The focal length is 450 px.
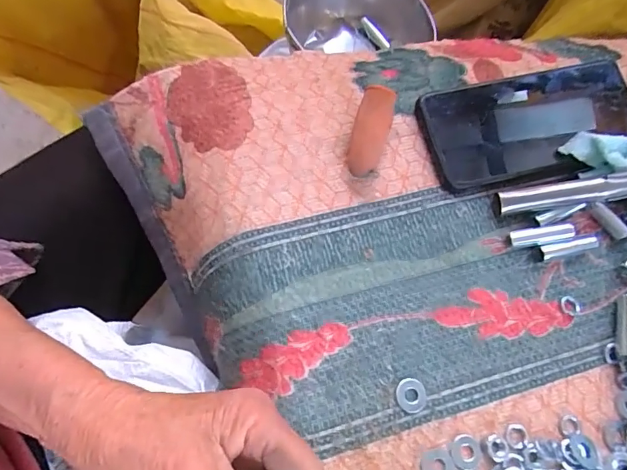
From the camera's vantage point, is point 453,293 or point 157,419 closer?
point 157,419

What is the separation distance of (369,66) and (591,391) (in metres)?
0.279

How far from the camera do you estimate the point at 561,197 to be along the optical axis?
0.987 ft

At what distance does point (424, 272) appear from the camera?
11.53 inches

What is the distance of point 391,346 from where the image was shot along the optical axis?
274 mm

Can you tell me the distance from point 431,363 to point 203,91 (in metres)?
0.244

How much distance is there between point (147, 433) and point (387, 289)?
158mm

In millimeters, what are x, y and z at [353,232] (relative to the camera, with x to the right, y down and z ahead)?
(27, -2, 296)

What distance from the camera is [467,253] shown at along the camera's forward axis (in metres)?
0.297

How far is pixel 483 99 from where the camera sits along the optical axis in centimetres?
31.3

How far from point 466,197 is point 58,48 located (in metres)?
0.579

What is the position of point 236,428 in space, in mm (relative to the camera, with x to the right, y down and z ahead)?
(-36, 90, 209)

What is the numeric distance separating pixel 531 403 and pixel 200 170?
25.8 centimetres

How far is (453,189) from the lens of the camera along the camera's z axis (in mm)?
307

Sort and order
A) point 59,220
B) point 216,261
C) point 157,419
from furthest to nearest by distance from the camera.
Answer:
point 59,220
point 216,261
point 157,419

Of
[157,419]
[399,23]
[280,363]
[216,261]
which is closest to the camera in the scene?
[157,419]

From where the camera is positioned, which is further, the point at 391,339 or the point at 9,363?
the point at 391,339

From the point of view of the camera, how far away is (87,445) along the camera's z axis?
0.661 feet

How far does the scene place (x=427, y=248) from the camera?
298mm

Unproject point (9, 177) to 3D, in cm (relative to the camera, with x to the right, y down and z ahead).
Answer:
(-25.6, -4.9, 38.2)

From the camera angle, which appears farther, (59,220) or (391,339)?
(59,220)

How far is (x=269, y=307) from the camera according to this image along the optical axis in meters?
0.273

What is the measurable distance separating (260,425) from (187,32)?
1.510ft
